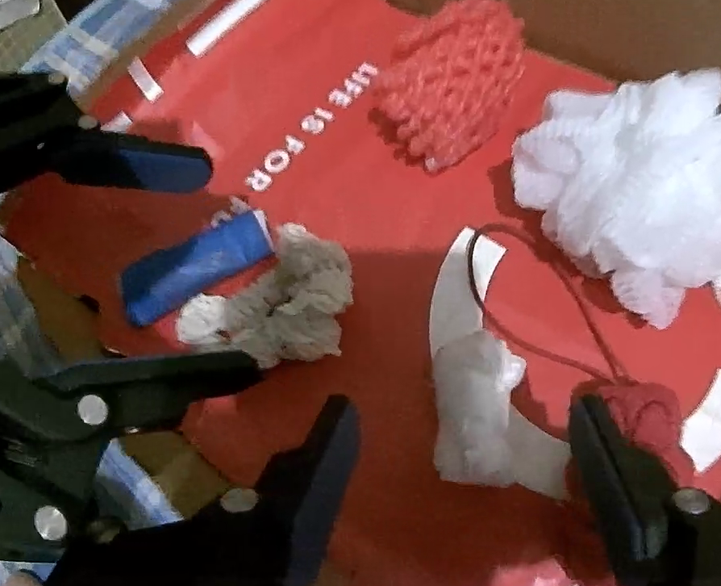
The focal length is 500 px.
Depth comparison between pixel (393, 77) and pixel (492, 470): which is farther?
It's pixel (393, 77).
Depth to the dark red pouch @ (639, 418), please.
It's roughly 128 millimeters from the lens.
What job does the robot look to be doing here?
It looks like it's picking up small soft items from a red surface, though nothing is clearly gripped yet.
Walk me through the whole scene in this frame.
Two black grippers reach in from the left and bottom over a red surface with white lettering, which looks like it's inside a cardboard box. On it are a white mesh puff, a red netted item, a small blue packet, a crumpled greyish bundle, a whitish wrapped item and a dark red item with a cord loop. Some blue and white checked cloth shows at the left edge.
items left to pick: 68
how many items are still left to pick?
68 items
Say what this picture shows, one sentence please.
Black gripper fingers over a red printed surface scattered with small soft items, including a white mesh puff and a blue packet.
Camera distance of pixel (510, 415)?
I'd estimate 164 millimeters.
